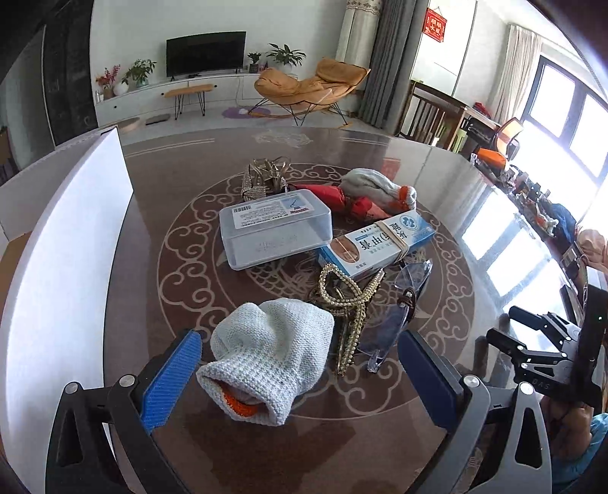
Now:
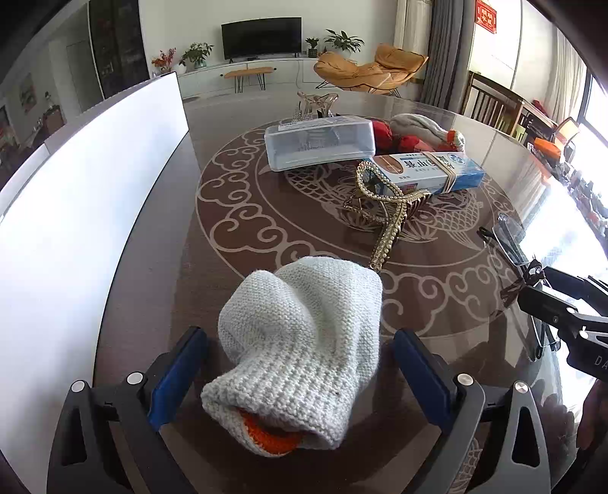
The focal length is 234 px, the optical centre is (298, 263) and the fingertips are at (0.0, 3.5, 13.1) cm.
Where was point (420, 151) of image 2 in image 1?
[373, 221]
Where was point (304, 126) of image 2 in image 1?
[260, 217]
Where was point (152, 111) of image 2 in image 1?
[98, 184]
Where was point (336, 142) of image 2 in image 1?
[294, 237]
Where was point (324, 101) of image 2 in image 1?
[275, 165]
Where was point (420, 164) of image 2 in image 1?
[374, 242]
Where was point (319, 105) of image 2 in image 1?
[270, 172]
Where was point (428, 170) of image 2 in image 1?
[383, 248]
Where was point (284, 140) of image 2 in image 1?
[243, 241]
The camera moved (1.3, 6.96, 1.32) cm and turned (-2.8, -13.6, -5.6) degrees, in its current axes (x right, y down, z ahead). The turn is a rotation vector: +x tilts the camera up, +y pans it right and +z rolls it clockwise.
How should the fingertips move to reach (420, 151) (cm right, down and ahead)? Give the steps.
In image 1: (373, 221)
Lens distortion: too large to triangulate
Depth ≈ 20.8 cm
Right of the camera ≈ 13.2 cm
Down from the camera ≈ -12.2 cm
From the fingertips = (right, down, depth) - fingertips = (13.2, -12.2, 20.8) - (0.0, 3.5, 13.1) = (13.2, -15.7, 7.7) cm
If I closed now, would that point be between the fingertips? no
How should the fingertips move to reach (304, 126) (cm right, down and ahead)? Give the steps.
In image 1: (260, 217)
Lens distortion: too large to triangulate
Depth ≈ 15.9 cm
Right of the camera ≈ 0.5 cm
Down from the camera ≈ -10.7 cm
From the fingertips = (right, down, depth) - fingertips = (0.5, -10.7, 15.9) - (0.0, 3.5, 13.1) = (0.5, -14.2, 2.8) cm
If I closed now, would that point be between the fingertips? no
